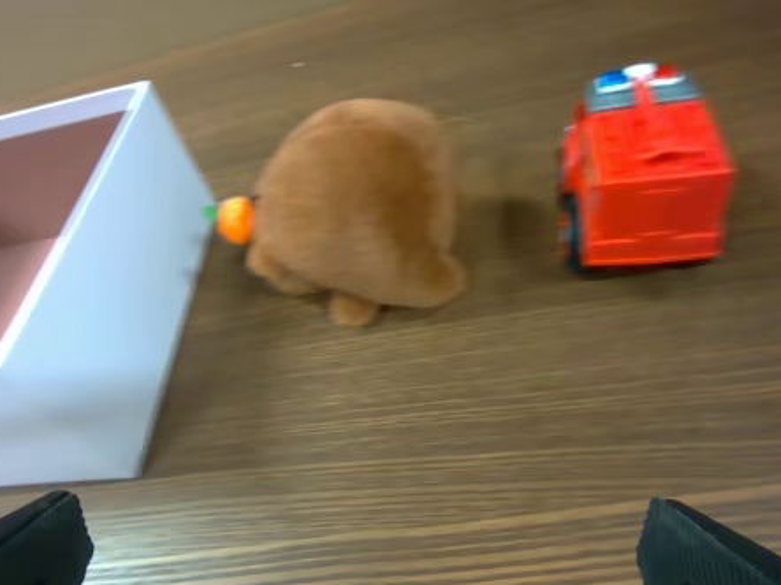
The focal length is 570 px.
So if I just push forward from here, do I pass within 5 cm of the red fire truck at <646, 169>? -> no
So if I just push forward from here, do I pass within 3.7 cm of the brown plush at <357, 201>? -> yes
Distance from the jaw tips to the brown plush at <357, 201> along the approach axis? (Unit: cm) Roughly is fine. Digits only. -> 16
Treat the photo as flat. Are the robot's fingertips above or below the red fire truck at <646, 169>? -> below
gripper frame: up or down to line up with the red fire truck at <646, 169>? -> up
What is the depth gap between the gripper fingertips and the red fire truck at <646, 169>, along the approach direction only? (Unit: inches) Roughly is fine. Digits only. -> 6
